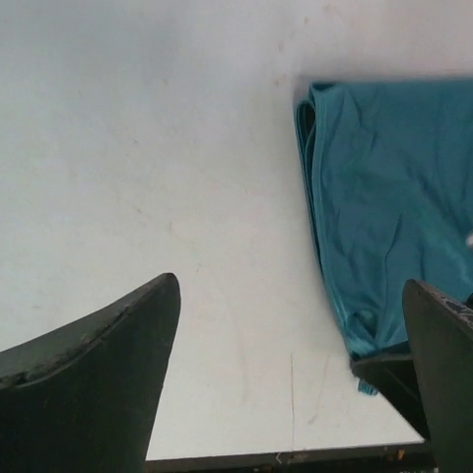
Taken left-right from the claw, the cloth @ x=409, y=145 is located 9 cm right.
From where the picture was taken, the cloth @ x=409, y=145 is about 33 cm away.
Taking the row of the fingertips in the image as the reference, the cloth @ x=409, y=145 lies above it.
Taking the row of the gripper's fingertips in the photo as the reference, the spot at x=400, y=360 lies below it.
